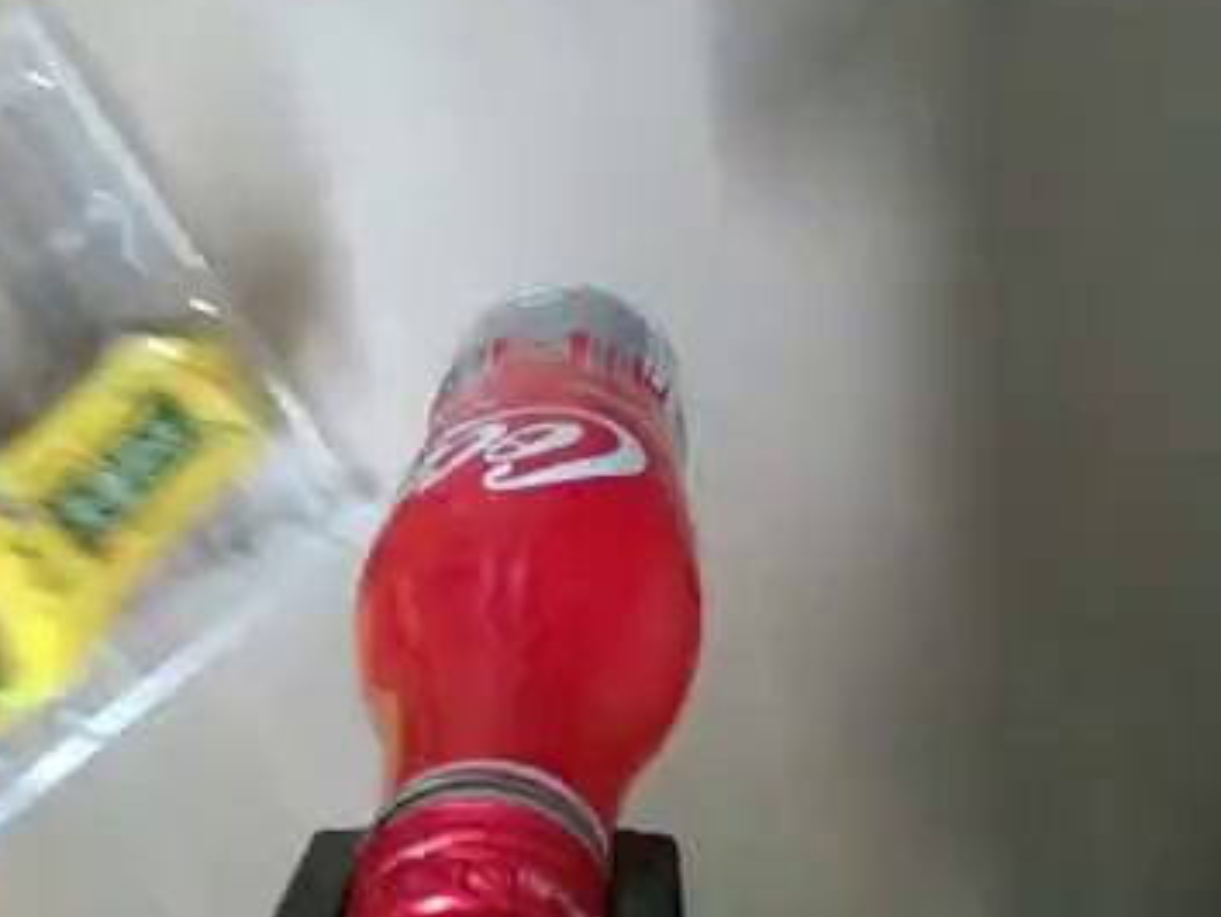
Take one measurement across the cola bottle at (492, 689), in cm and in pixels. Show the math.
Actual size ≈ 4.1 cm
Opposite edges: (365, 683), (682, 699)
Size in pixels = √((682 - 365)² + (699 - 683)²) = 317 px
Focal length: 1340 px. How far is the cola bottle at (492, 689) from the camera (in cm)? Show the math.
Depth = focal length × actual size / size in pixels = 1340 × 4.1 / 317 = 17.3 cm
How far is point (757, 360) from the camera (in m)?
0.462
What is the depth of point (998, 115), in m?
0.416
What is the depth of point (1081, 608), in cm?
48.5
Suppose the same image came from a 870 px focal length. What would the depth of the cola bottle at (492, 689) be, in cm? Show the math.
Depth = focal length × actual size / size in pixels = 870 × 4.1 / 317 = 11.3 cm
